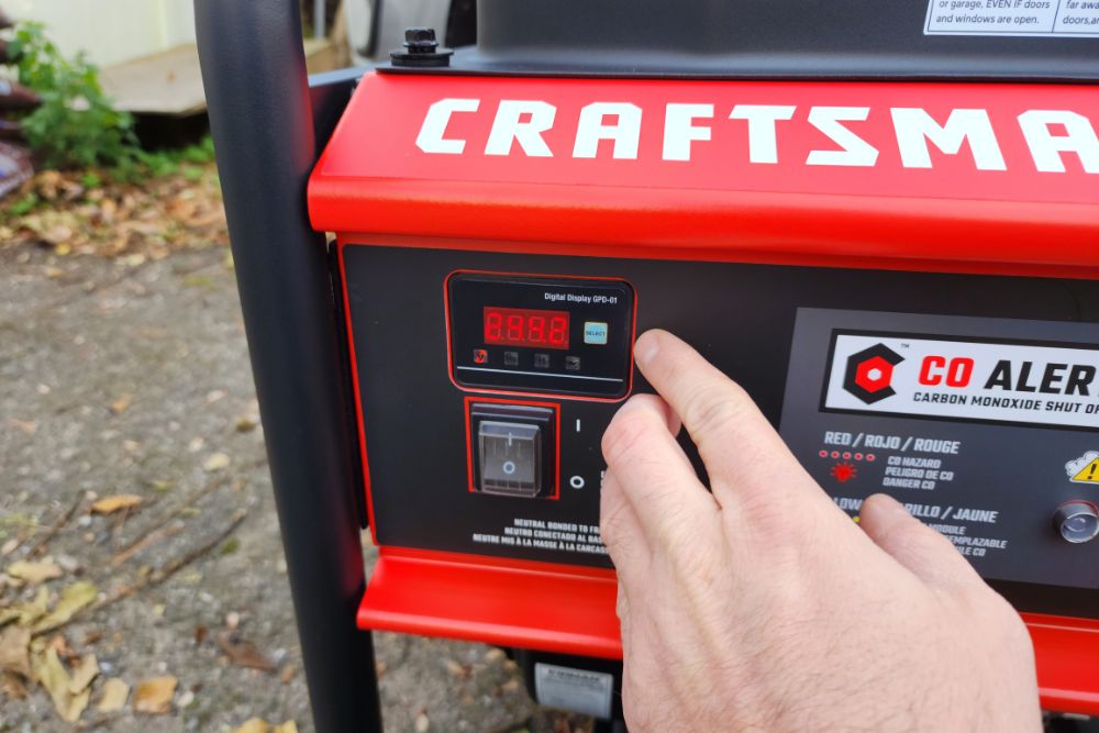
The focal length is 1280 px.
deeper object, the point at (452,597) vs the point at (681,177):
the point at (452,597)
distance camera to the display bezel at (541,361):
414 mm
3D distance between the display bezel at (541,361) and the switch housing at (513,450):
32 mm
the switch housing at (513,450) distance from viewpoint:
423 mm
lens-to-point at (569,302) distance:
402 mm
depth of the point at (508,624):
443 mm
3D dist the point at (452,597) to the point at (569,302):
121 mm
